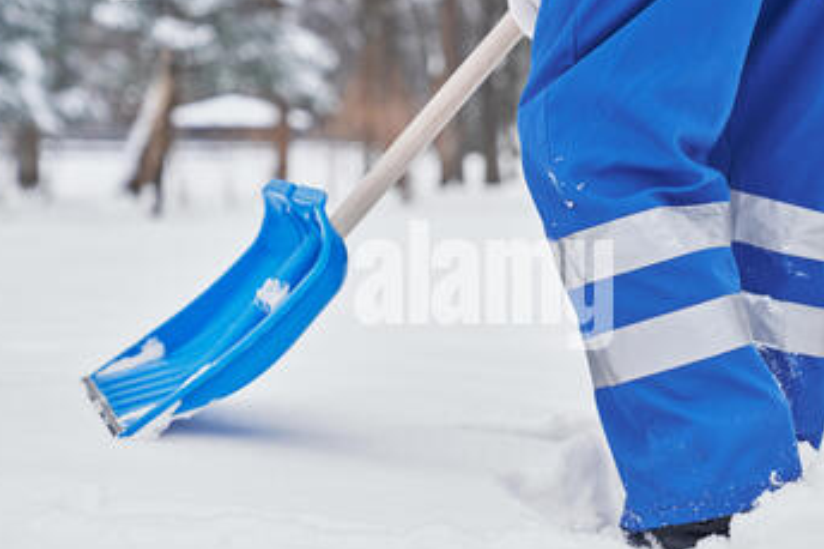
Please compute the straight-line distance between the black boot @ (679,535) and the spot at pixel (686,320). Give it in meters.
around 0.28 metres
At what distance from the camera does the blue snow shovel appear in meters?
around 2.69 metres
Judge whether the spot at pixel (686,320) lies more than 5 metres away from the camera. Yes or no?
no
need distance the blue snow shovel @ (271,279) to the spot at pixel (667,123)
Give it in meters.
around 0.79 metres
